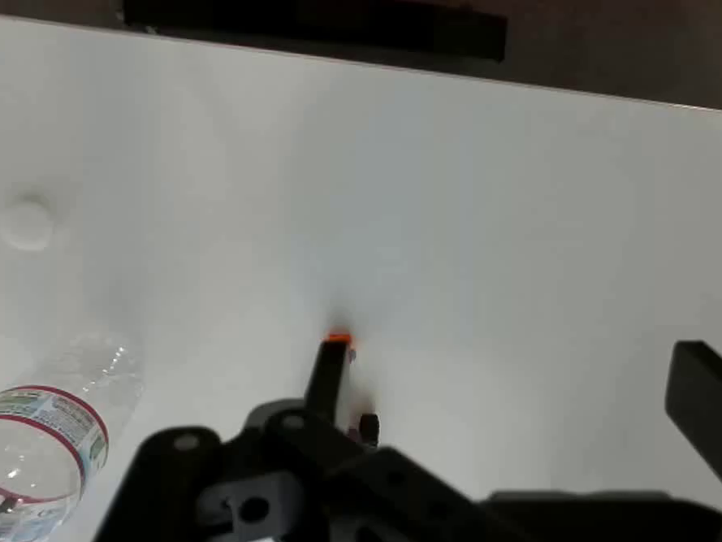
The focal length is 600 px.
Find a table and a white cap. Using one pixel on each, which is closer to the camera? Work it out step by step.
Table: pixel (492, 236), depth ≈ 41.8 cm
White cap: pixel (28, 225), depth ≈ 37.0 cm
Depths: 37.0 < 41.8
Answer: white cap
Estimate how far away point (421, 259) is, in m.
0.41
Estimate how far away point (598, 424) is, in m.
0.46
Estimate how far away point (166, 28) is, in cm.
94.4
